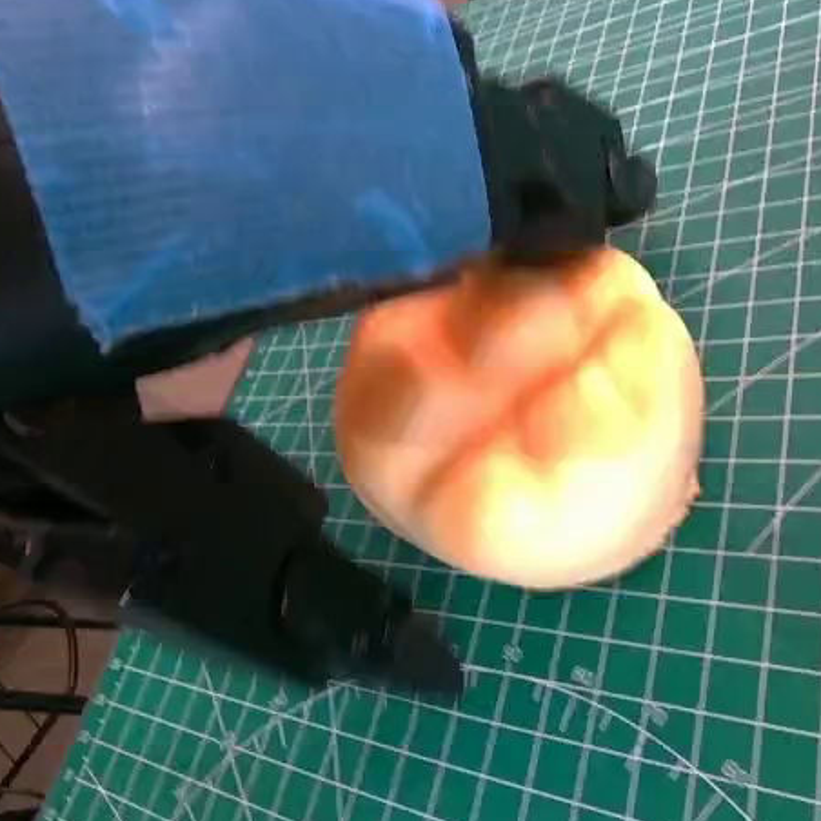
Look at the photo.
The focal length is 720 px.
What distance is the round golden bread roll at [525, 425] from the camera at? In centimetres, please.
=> Its depth is about 12cm.
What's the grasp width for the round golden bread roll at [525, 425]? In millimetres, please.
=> It's about 71mm across.
